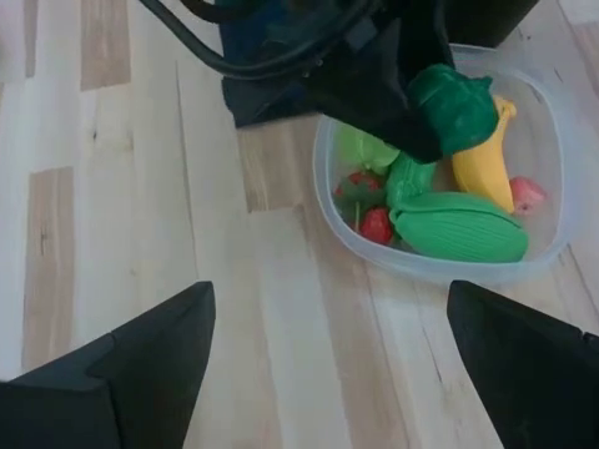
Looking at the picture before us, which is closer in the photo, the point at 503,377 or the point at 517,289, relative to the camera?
the point at 503,377

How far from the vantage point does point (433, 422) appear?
0.265 metres

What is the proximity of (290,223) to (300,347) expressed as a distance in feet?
0.302

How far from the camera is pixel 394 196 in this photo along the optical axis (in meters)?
0.279

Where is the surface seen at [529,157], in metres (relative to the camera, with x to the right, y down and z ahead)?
(0.183, -0.053, 0.323)

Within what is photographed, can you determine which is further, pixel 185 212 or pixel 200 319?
pixel 185 212

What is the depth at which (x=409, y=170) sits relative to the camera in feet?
0.934

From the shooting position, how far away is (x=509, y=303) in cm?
9.0

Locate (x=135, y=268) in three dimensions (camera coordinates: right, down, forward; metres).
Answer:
(-0.125, 0.034, 0.306)

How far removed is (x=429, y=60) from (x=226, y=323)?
0.712ft

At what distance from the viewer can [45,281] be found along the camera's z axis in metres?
0.306

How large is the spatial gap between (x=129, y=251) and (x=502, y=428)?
0.287 metres

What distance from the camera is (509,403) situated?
0.264ft

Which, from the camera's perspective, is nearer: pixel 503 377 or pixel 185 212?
pixel 503 377

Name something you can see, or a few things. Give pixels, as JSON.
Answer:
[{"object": "tupperware", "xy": [543, 114]}]

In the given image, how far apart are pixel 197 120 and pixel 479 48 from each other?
0.817 ft

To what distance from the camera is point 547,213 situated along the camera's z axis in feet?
0.943

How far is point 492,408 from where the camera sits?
0.087 metres
